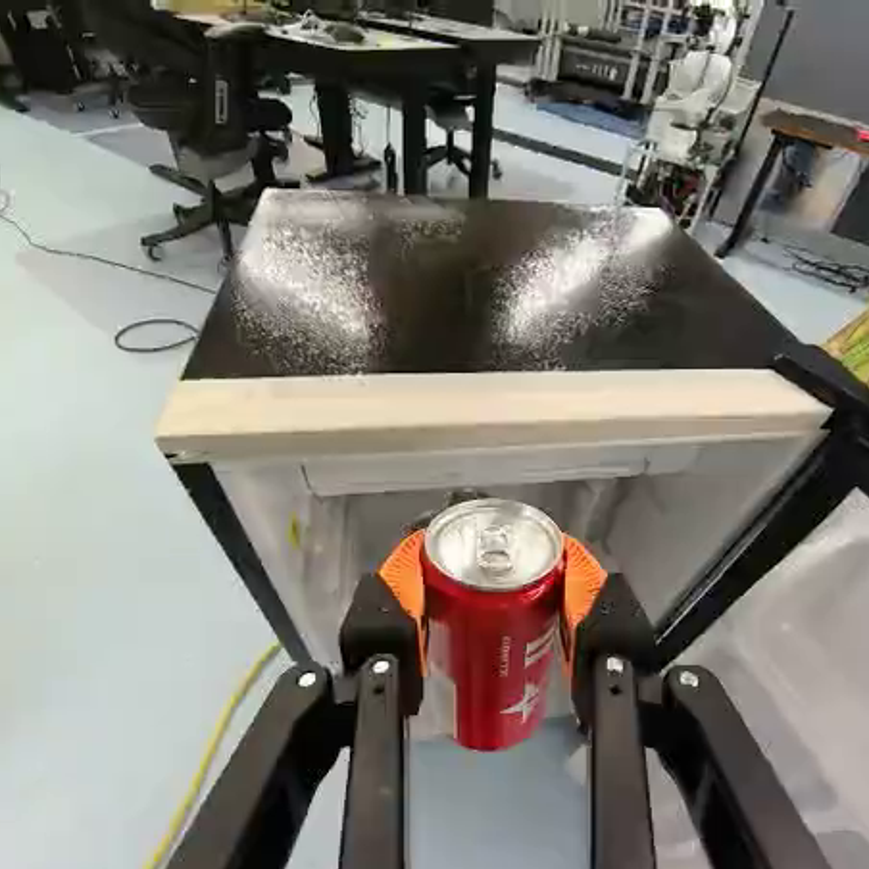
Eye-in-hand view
the silver lid at pixel column 496, row 546, width
A. 2 inches
B. 1 inch
A. 2 inches

What distance is the silver lid at pixel column 496, row 546 from the camera at?
A. 26 inches
B. 7 inches
C. 14 inches
B. 7 inches

